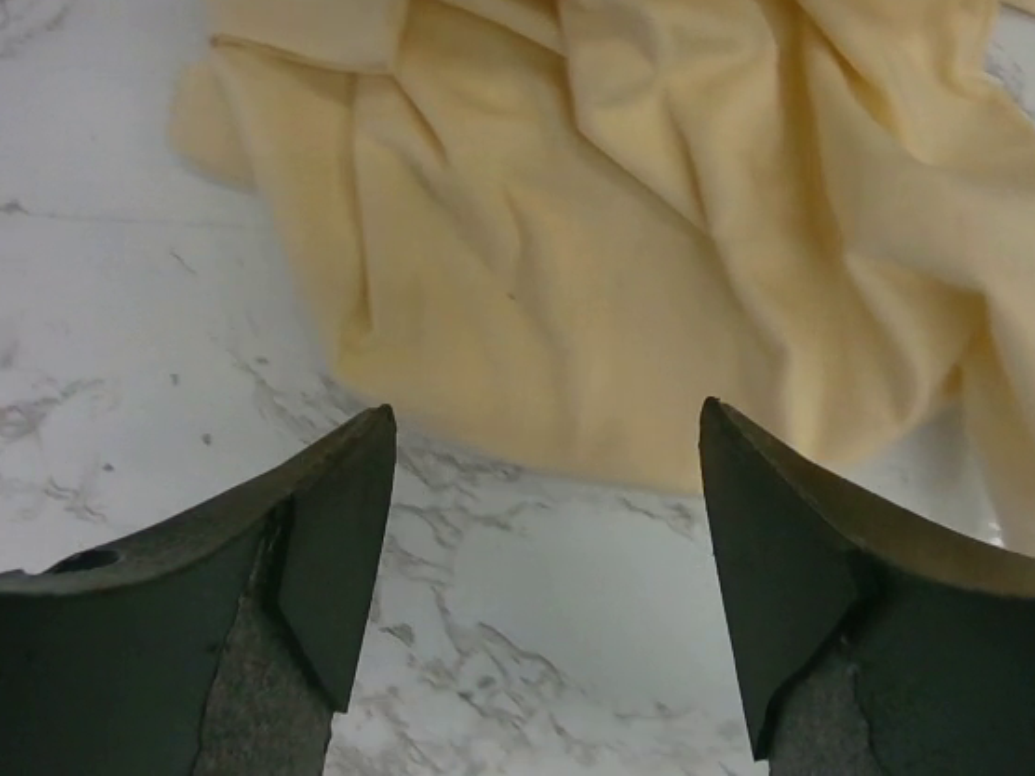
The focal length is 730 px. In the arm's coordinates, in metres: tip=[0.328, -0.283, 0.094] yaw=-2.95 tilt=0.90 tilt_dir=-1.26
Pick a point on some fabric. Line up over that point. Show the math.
Fabric: at (609, 153)
Spot straight below the gripper: (585, 395)
Gap right in the image ≈ 0.010 m
Gap up in the image ≈ 0.071 m
Image right, in the arm's axes = (cos(yaw), sin(yaw)) = (cos(-2.95), sin(-2.95)) = (-0.982, -0.190)
Image up, in the arm's axes = (-sin(yaw), cos(yaw)) = (0.190, -0.982)
Move = gap right * image right + gap up * image up = 0.010 * (-0.982, -0.190) + 0.071 * (0.190, -0.982) = (0.004, -0.072) m
Target = tip + move = (0.328, -0.283) + (0.004, -0.072) = (0.332, -0.355) m
Length of the move = sqrt(0.004^2 + (-0.072)^2) = 0.072 m
Lined up before the move (within 0.02 m)? 0.072 >= 0.02, so no
